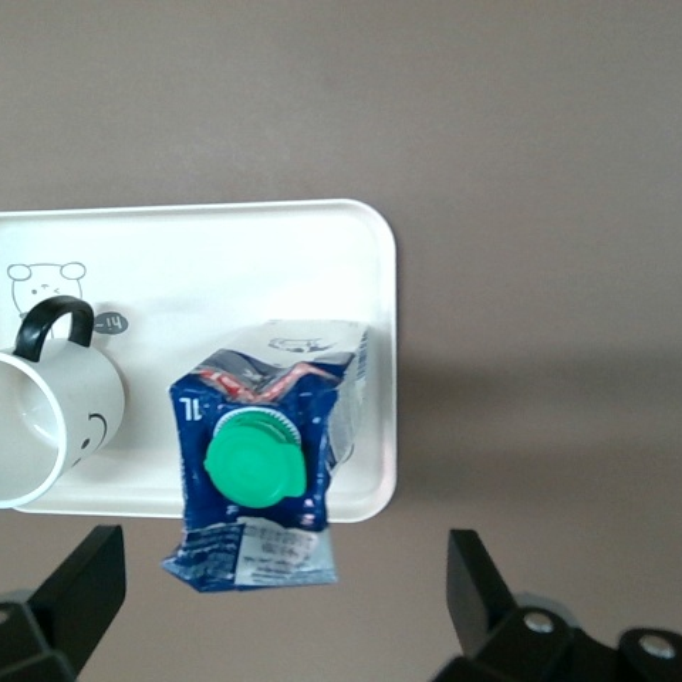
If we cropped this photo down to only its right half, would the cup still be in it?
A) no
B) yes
A
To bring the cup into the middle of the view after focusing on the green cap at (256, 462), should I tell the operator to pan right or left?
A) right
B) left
B
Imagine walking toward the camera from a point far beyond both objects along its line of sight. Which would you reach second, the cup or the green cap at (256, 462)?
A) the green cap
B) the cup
A
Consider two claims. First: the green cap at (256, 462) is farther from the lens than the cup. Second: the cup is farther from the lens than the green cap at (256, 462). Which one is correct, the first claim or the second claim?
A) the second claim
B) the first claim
A
